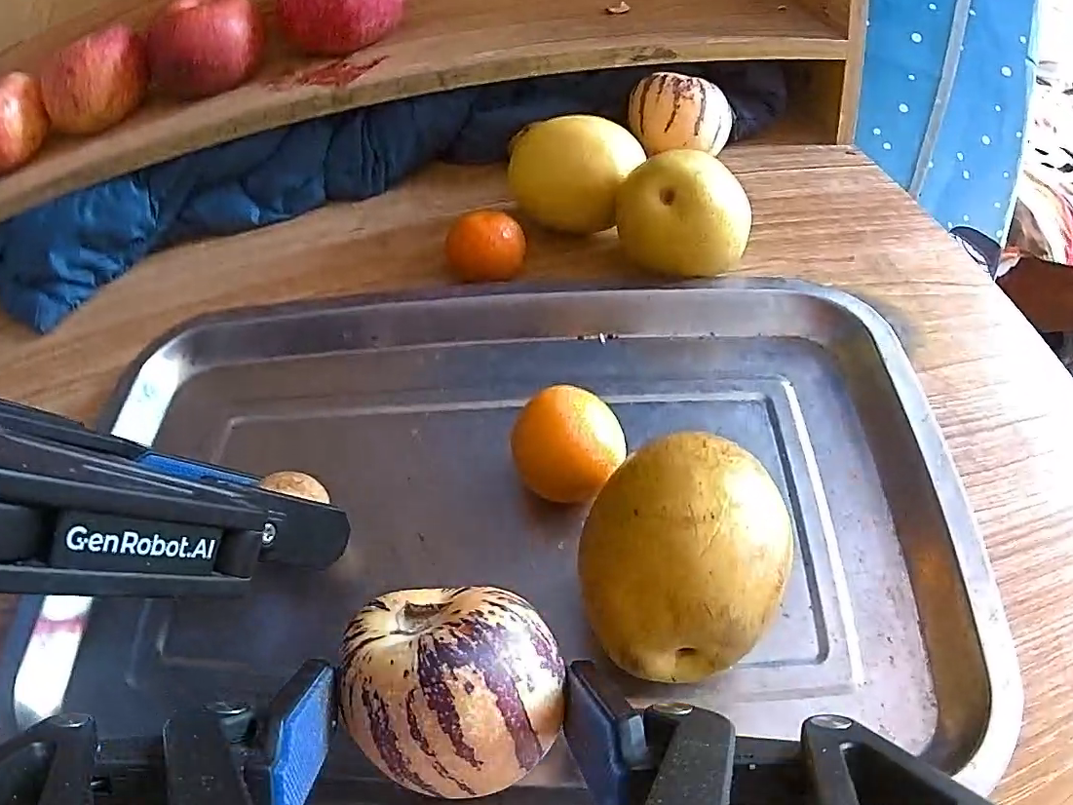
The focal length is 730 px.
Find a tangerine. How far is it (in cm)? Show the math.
Pixel: (486, 246)
Edge pixels: (443, 246), (527, 246)
Span in pixels = 527 - 443 = 84 px
True span: about 3.5 cm
Distance from the camera = focal length * true span / span in pixels = 730 * 3.5 / 84 = 30.4 cm
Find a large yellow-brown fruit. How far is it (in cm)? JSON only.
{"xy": [686, 555], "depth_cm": 15.3}
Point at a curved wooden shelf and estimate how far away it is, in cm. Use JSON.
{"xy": [540, 56], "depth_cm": 30.4}
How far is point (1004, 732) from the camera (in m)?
0.140
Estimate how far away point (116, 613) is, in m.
0.226
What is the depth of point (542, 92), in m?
0.342
